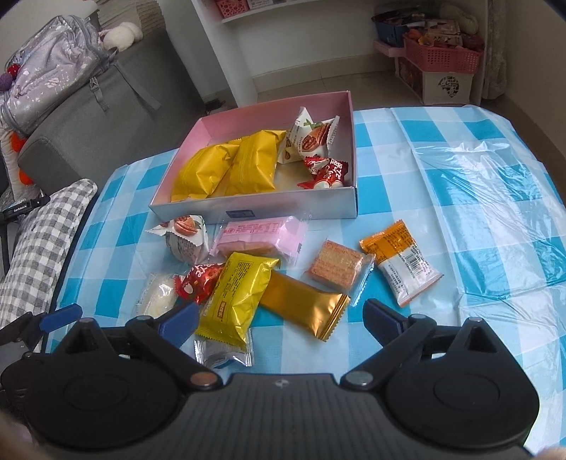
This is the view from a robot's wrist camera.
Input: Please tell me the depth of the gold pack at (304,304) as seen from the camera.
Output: 8.5 in
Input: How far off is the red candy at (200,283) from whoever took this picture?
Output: 9.6 in
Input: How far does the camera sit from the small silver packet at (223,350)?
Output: 8.5 in
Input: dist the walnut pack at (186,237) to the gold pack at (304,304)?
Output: 5.1 in
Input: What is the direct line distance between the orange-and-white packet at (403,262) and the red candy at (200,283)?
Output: 7.4 in
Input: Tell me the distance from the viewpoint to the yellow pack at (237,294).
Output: 8.5 in
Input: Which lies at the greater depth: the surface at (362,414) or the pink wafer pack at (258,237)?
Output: the pink wafer pack at (258,237)
